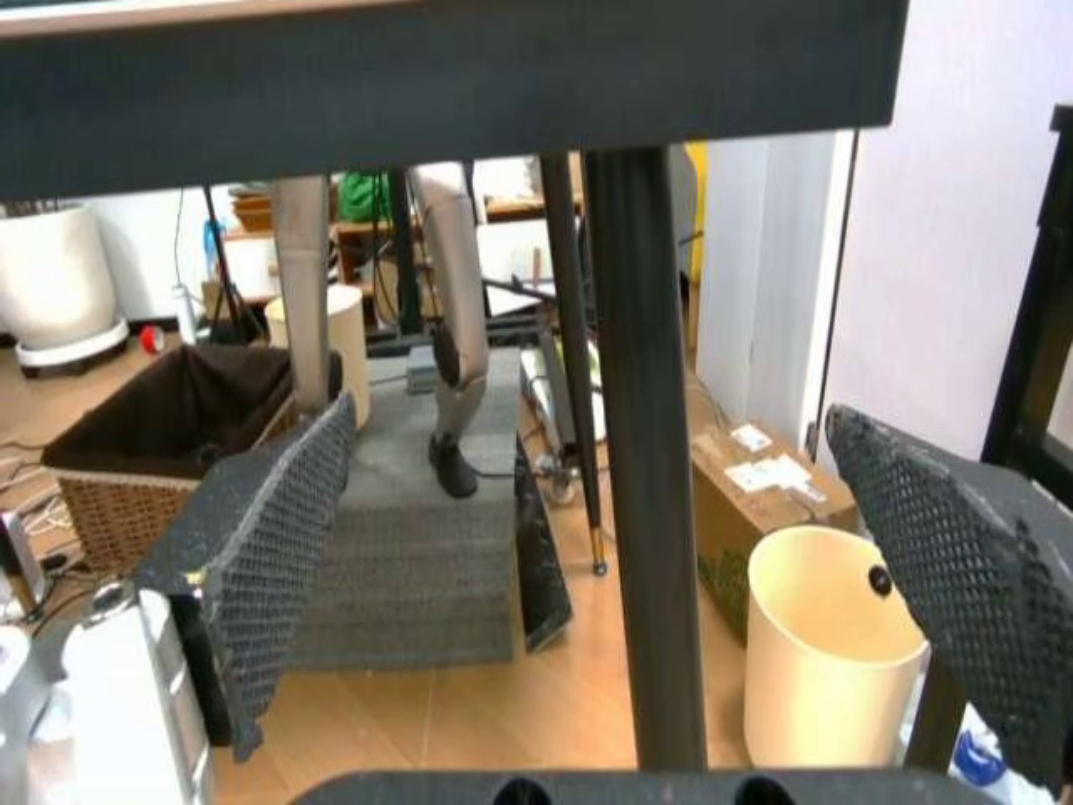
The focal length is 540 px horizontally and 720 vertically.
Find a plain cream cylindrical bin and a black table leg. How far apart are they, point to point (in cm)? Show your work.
Plain cream cylindrical bin: pixel (840, 713), depth ≈ 65.9 cm
Black table leg: pixel (627, 192), depth ≈ 26.2 cm
Gap in the image plane ≈ 49.3 cm
Depth gap = 65.9 − 26.2 = 39.7 cm
Total distance = √(gap in the image plane² + depth gap²) = √(49.3² + 39.7²) = 63.3 cm
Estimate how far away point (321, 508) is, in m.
0.10
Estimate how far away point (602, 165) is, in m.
0.26
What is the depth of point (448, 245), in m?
0.95
